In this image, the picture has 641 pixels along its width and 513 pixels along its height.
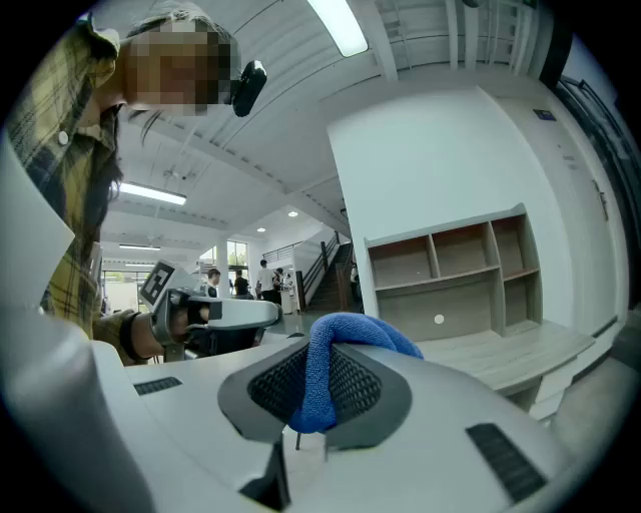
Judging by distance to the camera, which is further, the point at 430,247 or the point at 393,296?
the point at 393,296

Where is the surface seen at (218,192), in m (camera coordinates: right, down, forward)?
(-1.805, -1.176, 2.284)

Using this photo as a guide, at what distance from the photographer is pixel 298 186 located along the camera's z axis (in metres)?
2.531

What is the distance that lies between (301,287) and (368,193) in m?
4.015

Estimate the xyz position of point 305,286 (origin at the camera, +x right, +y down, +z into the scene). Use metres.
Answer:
(-0.443, 0.900, 4.831)

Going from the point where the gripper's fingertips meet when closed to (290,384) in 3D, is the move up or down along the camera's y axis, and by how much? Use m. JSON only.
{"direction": "down", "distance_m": 0.022}

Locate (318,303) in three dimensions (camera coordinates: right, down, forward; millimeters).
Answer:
(-20, 1421, 4674)

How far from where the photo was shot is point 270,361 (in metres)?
0.068

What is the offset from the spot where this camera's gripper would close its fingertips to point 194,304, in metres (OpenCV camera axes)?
(-0.130, -0.003, 0.028)

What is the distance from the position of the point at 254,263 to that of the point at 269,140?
378.1cm

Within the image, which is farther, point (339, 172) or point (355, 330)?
point (339, 172)

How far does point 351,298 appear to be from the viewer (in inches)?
149.91

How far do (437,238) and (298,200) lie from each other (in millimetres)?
2538

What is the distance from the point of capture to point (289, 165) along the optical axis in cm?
209.0

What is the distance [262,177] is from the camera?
2.116m

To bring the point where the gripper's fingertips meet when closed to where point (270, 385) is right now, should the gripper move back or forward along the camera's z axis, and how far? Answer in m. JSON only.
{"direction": "back", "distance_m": 0.047}

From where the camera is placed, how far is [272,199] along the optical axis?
9.108ft

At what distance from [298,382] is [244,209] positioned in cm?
357.7

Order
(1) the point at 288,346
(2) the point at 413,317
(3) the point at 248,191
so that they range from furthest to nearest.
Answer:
(3) the point at 248,191 > (2) the point at 413,317 > (1) the point at 288,346

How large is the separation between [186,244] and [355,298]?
5017mm

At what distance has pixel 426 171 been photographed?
725 millimetres

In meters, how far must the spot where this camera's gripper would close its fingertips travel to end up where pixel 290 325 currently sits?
3.603

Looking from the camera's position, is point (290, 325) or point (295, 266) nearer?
point (290, 325)

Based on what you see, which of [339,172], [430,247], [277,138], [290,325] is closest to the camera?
[430,247]

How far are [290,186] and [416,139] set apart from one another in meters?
2.239

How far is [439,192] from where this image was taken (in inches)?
27.12

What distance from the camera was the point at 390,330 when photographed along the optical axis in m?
0.098
